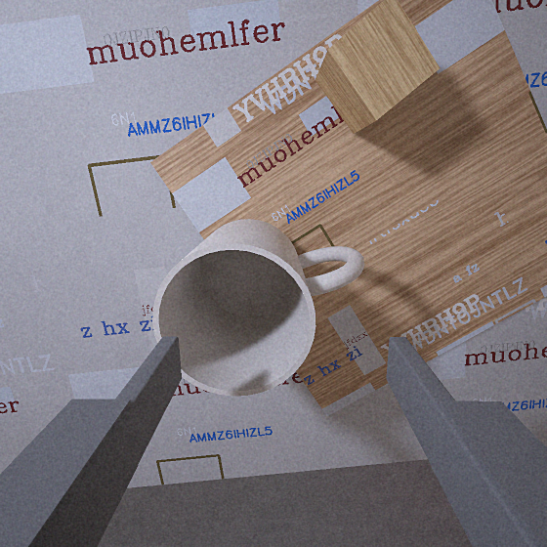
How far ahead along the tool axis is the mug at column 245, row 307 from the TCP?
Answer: 132 millimeters
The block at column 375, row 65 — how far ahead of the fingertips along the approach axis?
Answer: 78 millimeters
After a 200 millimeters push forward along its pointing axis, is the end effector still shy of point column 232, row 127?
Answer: no
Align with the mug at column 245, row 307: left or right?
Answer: left
